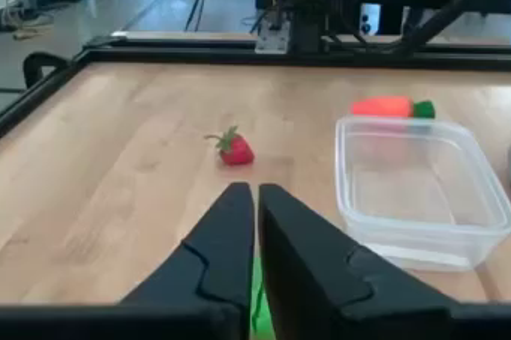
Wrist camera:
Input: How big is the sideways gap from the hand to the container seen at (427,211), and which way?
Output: 17.7 cm to the right to line up with the container seen at (427,211).
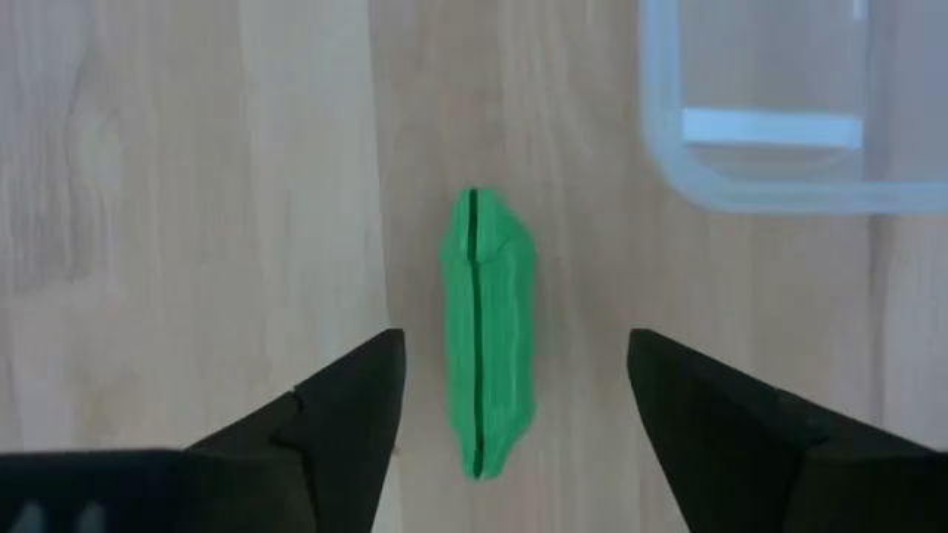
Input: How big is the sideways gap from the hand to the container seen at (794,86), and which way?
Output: 10.8 cm to the right to line up with the container seen at (794,86).
